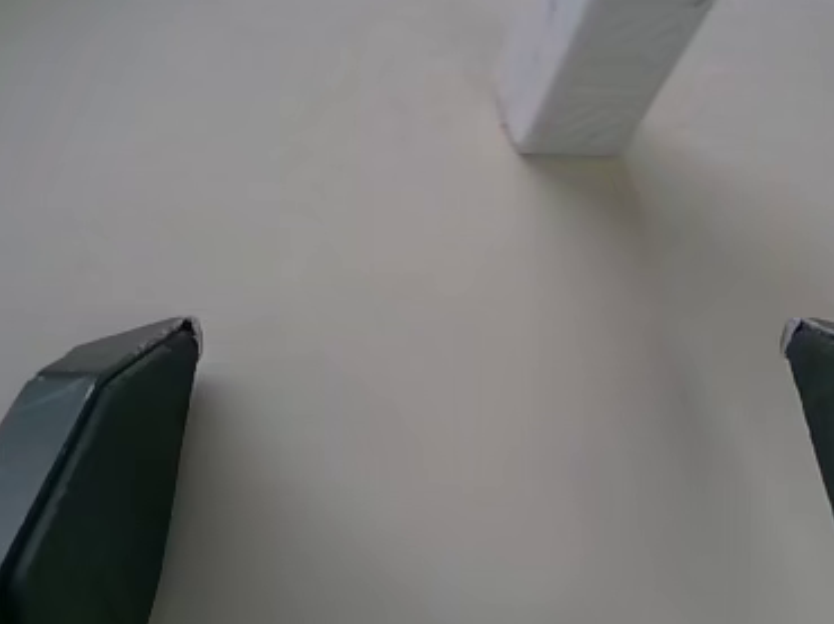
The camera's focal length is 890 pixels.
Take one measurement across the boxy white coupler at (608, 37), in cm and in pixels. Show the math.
Real size: about 2.3 cm
Endpoints: (528, 1), (673, 67)
Size in pixels = sqrt((673 - 528)^2 + (67 - 1)^2) = 159 px
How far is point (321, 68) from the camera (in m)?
0.135
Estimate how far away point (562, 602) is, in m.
0.096
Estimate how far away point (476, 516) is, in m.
0.100
